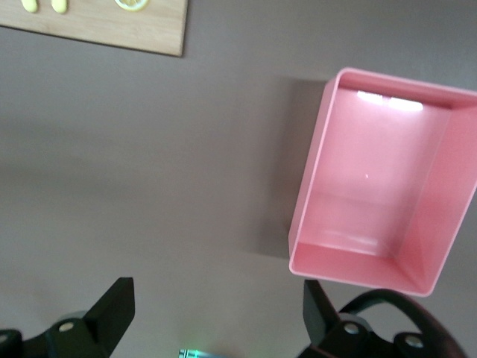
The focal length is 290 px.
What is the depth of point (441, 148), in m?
0.495
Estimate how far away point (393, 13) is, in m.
0.450
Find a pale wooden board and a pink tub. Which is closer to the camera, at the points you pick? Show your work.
Pale wooden board: pixel (153, 29), depth ≈ 46.0 cm
Pink tub: pixel (388, 188), depth ≈ 52.4 cm
Compare the depths: 46.0 < 52.4
Closer to the camera: pale wooden board
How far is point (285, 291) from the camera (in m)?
0.593
